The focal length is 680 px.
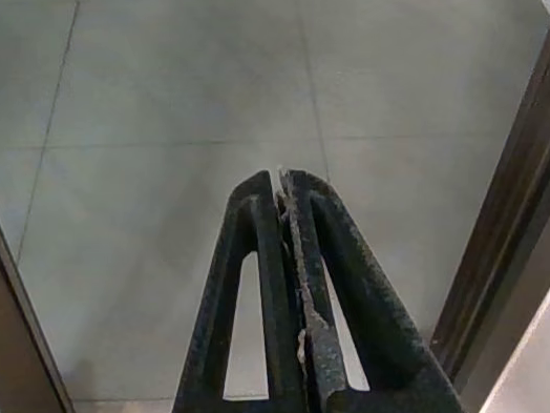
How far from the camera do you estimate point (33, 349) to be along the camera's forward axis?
733mm

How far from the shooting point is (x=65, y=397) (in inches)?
33.53

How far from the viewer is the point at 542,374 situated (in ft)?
1.948

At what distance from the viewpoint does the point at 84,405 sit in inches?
37.55

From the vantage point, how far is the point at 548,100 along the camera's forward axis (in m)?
0.517
